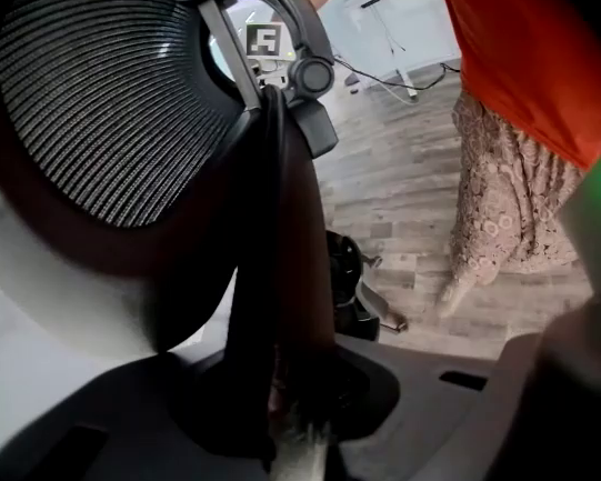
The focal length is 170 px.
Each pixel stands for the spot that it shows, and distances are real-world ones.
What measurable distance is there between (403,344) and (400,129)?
1.457m

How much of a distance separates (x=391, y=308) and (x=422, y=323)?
175mm

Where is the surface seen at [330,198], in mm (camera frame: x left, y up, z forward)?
(-247, 346, 1361)

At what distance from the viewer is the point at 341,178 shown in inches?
53.36

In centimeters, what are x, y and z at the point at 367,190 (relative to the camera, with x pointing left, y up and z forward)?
(-47.5, 35.6, 115.3)

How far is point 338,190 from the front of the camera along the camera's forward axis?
133.2 centimetres

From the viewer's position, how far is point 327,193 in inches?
55.31

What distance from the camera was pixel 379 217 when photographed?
103.0 cm

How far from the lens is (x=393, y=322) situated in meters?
0.765

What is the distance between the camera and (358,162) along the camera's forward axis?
1289mm

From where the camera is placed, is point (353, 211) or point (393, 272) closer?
point (393, 272)

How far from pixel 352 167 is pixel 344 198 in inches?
11.64

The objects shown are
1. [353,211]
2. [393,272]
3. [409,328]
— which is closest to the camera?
[409,328]

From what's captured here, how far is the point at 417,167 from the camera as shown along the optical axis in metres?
0.951

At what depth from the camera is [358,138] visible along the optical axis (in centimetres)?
137.5

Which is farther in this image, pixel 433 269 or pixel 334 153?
pixel 334 153

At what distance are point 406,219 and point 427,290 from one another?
41.1 cm
